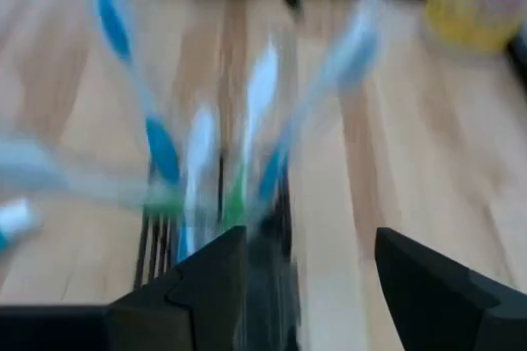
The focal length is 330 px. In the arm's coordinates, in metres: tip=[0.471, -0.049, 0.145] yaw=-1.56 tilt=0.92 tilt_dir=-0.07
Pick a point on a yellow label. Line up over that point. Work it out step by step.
Yellow label: pixel (476, 24)
Going straight down, the gripper lands at: (272, 320)
Error right in the image: about 0.218 m
Error up in the image: about 0.301 m
Image right, in the arm's axes = (cos(yaw), sin(yaw)) = (cos(-1.56), sin(-1.56)) = (0.011, -1.000)
Image up, in the arm's axes = (-sin(yaw), cos(yaw)) = (1.000, 0.011)
Move = error right * image right + error up * image up = 0.218 * (0.011, -1.000) + 0.301 * (1.000, 0.011) = (0.303, -0.215) m
Goal = tip + move = (0.471, -0.049) + (0.303, -0.215) = (0.774, -0.264) m
Distance to move = sqrt(0.303^2 + (-0.215)^2) = 0.372 m
Lined up before the move (within 0.02 m)? 0.372 >= 0.02, so no
